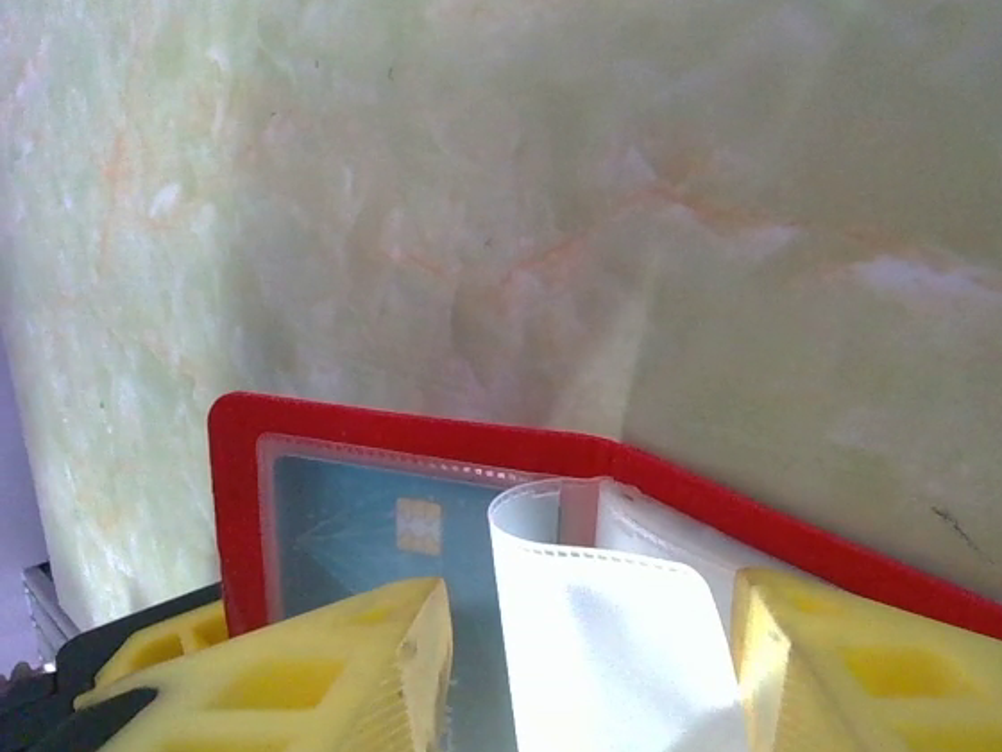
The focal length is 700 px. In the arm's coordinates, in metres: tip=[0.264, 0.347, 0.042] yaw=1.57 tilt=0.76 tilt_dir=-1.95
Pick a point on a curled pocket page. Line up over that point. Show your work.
Curled pocket page: pixel (621, 677)
Going straight down, the gripper lands at: (619, 588)
Gap right in the image: about 0.001 m
Gap up in the image: about -0.013 m
Image right, in the arm's axes = (cos(yaw), sin(yaw)) = (cos(1.57), sin(1.57)) = (0.001, 1.000)
Image up, in the arm's axes = (-sin(yaw), cos(yaw)) = (-1.000, 0.001)
Move = gap right * image right + gap up * image up = 0.001 * (0.001, 1.000) + (-0.013) * (-1.000, 0.001) = (0.013, 0.001) m
New position = tip + move = (0.264, 0.347) + (0.013, 0.001) = (0.277, 0.348) m
Length of the move = sqrt(0.013^2 + 0.001^2) = 0.013 m
Lined up before moving (within 0.02 m)? 0.013 < 0.02, so yes
